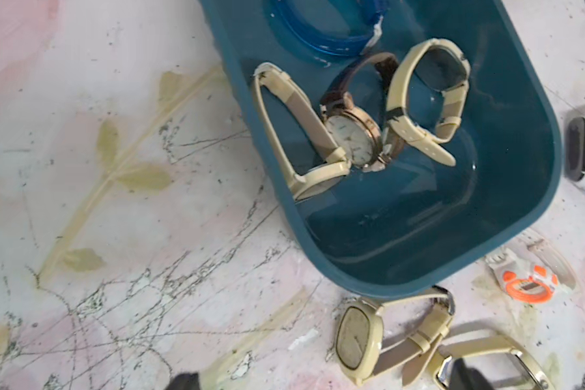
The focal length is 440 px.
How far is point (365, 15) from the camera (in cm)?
29.7
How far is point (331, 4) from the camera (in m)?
0.301
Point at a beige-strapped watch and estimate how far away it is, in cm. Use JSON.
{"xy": [359, 331], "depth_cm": 23.4}
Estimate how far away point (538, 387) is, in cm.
26.1
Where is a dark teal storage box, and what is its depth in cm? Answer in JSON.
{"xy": [408, 222], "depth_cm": 27.7}
